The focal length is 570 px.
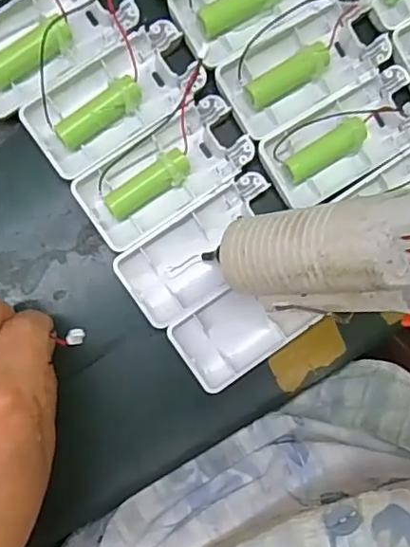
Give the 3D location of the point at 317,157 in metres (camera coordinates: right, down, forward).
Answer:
(0.062, -0.062, 0.318)

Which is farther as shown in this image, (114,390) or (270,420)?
(270,420)

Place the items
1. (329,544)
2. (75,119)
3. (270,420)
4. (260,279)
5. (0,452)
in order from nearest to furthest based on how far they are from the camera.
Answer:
1. (329,544)
2. (0,452)
3. (260,279)
4. (75,119)
5. (270,420)

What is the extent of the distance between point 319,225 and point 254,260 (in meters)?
0.04

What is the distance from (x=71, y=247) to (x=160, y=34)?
0.404ft

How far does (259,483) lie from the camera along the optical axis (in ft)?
1.03

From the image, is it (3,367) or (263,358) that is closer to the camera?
(3,367)

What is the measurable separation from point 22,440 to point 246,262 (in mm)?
127

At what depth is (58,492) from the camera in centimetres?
31.3

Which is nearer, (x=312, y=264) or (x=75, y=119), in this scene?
(x=312, y=264)

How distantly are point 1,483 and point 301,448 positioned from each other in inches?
6.70

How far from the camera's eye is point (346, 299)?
0.26 m

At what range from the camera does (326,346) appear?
0.32 meters

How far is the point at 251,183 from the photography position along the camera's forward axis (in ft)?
1.03

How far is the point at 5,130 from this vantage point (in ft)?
1.05

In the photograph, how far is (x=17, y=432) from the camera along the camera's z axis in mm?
227

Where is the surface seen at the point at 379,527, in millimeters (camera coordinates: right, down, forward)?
(65, 95, 202)

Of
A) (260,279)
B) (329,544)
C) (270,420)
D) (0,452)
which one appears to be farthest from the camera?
(270,420)

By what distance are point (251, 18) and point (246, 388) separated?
0.666 feet

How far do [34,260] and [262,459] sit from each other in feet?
0.57

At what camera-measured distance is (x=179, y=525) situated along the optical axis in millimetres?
314

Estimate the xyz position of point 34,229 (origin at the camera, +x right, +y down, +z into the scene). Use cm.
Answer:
(-9.3, -2.3, 31.8)

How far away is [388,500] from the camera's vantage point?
0.701 feet
